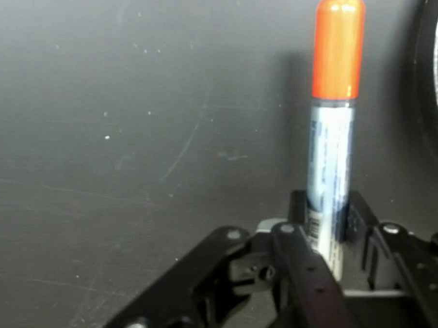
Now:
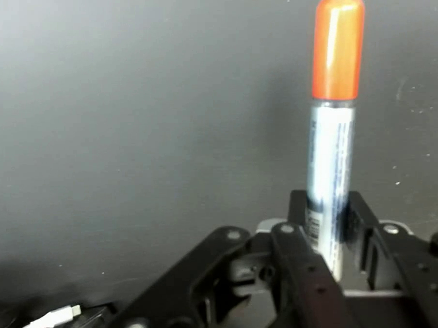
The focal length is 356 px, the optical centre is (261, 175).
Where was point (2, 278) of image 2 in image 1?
out of view
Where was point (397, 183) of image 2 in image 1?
[107, 137]
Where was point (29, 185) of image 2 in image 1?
out of view
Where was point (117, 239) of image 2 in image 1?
out of view
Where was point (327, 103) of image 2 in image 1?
moved
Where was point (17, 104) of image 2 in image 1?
out of view
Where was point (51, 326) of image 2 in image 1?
out of view
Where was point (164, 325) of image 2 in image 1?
on the gripper
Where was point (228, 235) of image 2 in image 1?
on the gripper
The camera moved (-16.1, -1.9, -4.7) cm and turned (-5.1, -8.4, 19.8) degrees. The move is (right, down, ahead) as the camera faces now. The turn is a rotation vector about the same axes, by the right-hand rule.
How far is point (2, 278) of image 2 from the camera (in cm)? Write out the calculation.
In image 1: out of view, so can't triangulate
Depth by eye ≈ 28.3 cm
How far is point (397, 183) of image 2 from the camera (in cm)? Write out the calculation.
In image 1: (107, 137)
Lens distortion: small
With the camera's turn undone = (107, 137) rotated by (5.1, 8.4, -19.8) degrees = (155, 152)
Shift in x = 155 - 397 = -242 px
Pixels from centre = 155 - 261 = -106 px
Depth = (focal length · move right - pixels from centre · move ahead) / shift = (356 · (-16.1) - (-106) · (-4.7)) / (-242) = (-5731.6 - 498.2) / (-242) = -6229.8 / (-242) = 25.7 cm
